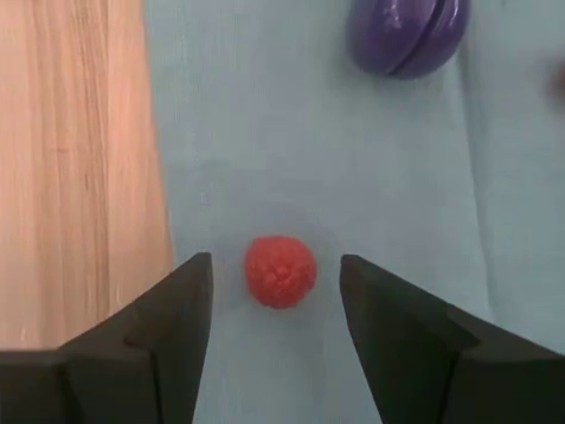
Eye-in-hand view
* **depth to the spot at (435,348) (m):** 0.070
* **the spot at (37,40) range from camera (m):** 0.130
* **the small red raspberry located at (278,270) z distance from camera (m):** 0.107
* **range to the purple eggplant located at (406,34) (m):** 0.111
* **the teal cloth located at (342,177) camera range (m):** 0.133
* **the spot at (56,257) behind the spot at (191,360) (depth) (m):** 0.046
* **nearer item, the spot at (45,21) vs the spot at (409,359):** spot at (409,359)
* **depth to the spot at (447,102) (m):** 0.139
